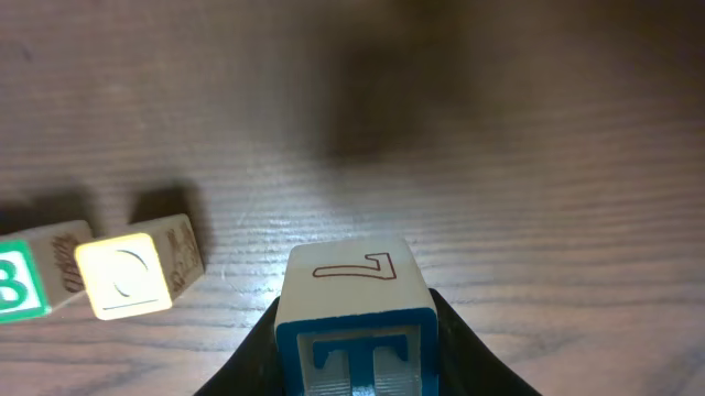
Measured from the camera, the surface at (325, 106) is 14.8 cm away.
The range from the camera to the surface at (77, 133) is 15.2 cm.
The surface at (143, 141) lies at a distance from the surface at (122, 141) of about 0.9 cm.
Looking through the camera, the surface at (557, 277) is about 15.9 cm away.
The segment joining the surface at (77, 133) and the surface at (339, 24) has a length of 12.0 cm.
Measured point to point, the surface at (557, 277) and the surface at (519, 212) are 3.6 cm apart.
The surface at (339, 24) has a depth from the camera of 14.3 cm.
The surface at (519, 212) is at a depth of 15.5 cm.
